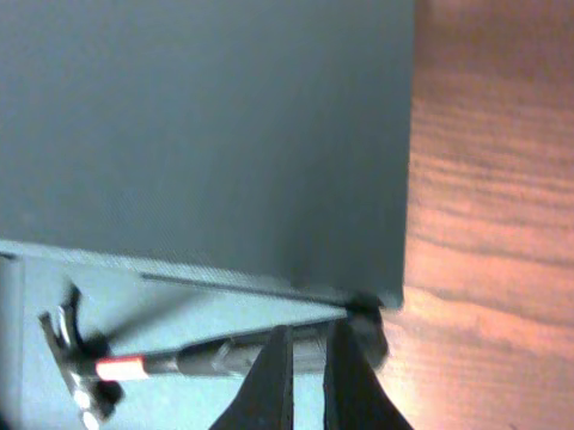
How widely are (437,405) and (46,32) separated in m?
0.25

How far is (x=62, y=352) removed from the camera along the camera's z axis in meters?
0.20

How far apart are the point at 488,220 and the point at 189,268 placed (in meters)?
0.14

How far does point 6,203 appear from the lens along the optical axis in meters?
0.13

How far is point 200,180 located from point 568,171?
0.17 metres

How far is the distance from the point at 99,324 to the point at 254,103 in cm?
15.1

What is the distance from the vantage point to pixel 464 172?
0.18 meters

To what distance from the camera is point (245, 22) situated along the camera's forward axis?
14.8 cm

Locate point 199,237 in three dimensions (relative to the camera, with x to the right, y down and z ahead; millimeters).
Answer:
(-27, 7, 121)

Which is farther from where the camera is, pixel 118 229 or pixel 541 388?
pixel 541 388

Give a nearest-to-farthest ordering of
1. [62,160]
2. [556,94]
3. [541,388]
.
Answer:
[62,160]
[556,94]
[541,388]

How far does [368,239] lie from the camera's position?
119 millimetres

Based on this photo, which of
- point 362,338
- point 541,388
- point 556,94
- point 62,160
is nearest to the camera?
point 362,338

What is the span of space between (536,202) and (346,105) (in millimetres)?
114

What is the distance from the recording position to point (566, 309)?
190 millimetres

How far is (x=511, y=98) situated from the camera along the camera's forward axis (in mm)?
178

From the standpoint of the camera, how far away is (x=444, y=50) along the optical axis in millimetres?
177

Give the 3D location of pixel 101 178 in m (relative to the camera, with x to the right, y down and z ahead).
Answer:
(-0.062, -0.012, 0.129)

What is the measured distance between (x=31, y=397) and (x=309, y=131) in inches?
8.62

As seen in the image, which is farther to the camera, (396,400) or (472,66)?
(396,400)

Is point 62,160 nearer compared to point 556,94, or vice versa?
point 62,160

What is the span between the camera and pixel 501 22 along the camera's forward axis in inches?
6.82

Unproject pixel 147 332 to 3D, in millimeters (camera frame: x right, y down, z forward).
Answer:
(-75, 63, 207)
